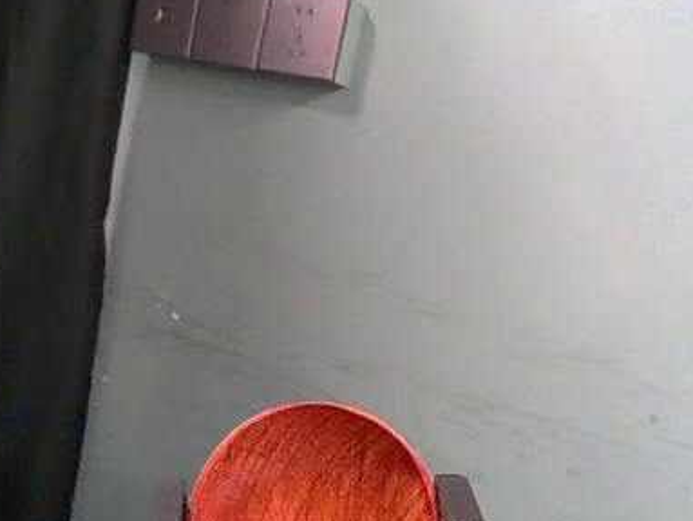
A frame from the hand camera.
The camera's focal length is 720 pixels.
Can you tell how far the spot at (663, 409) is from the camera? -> 63.0 cm.
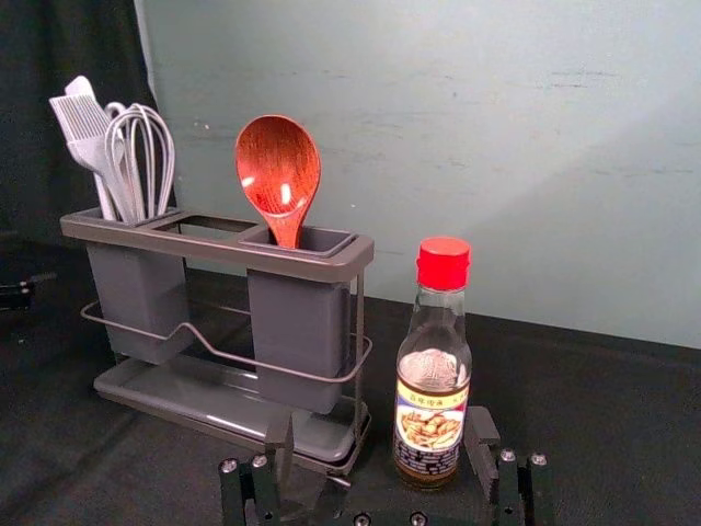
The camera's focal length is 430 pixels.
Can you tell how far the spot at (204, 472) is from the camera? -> 30.2 cm.
